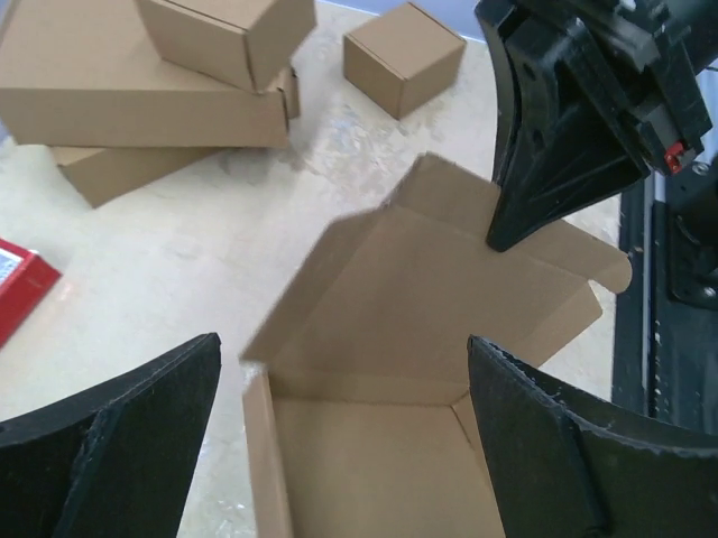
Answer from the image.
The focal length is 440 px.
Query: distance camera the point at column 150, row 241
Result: Approximately 448 millimeters.
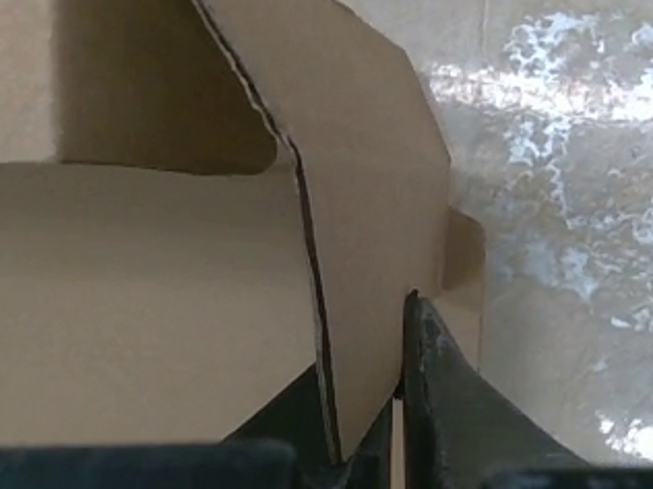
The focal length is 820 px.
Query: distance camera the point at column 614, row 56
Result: Approximately 204 millimeters.
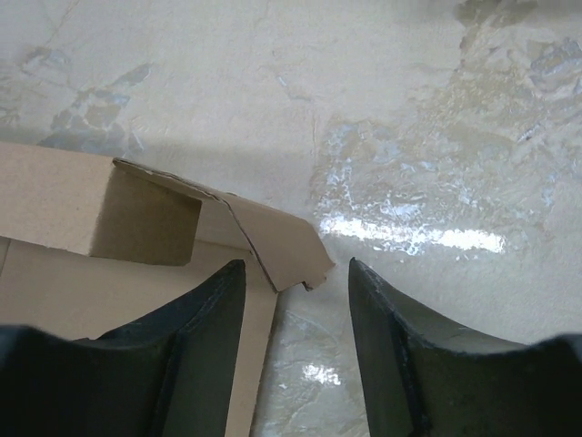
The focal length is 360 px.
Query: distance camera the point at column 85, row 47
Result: Approximately 284 millimeters.
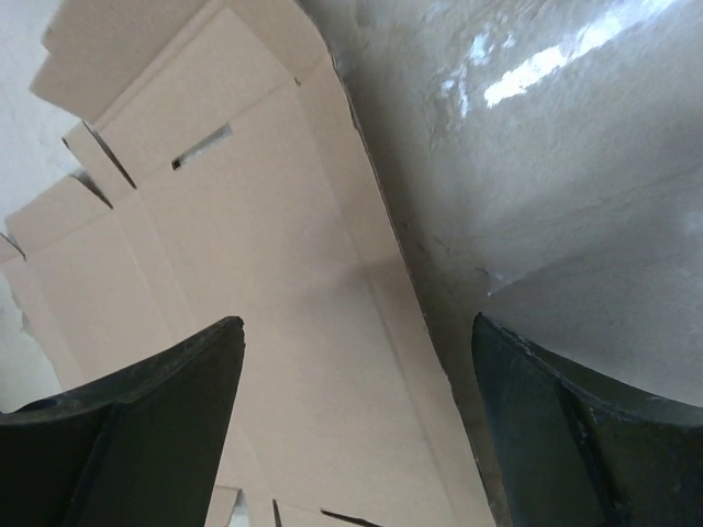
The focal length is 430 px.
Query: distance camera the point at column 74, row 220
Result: Approximately 272 millimeters.
